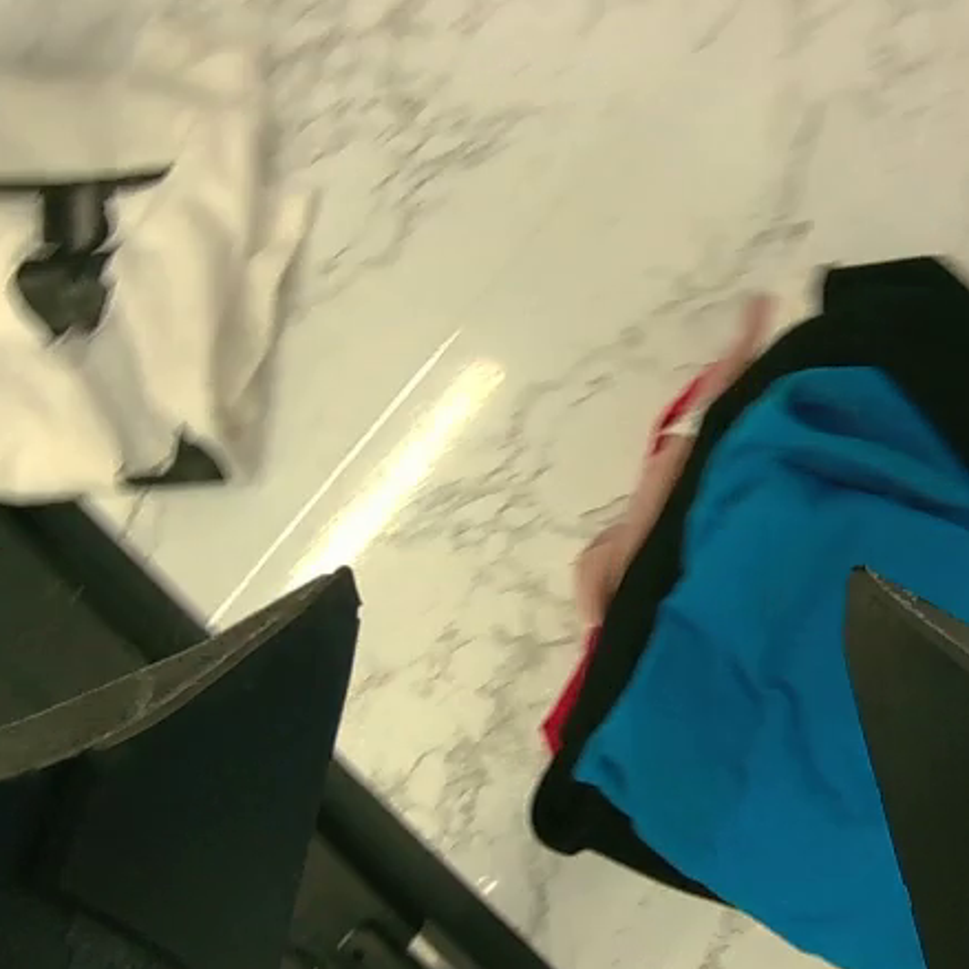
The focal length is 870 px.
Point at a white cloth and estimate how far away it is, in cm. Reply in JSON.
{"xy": [29, 416], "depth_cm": 48.2}
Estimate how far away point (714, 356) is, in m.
0.467
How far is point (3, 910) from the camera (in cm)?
6.4
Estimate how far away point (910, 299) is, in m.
0.339
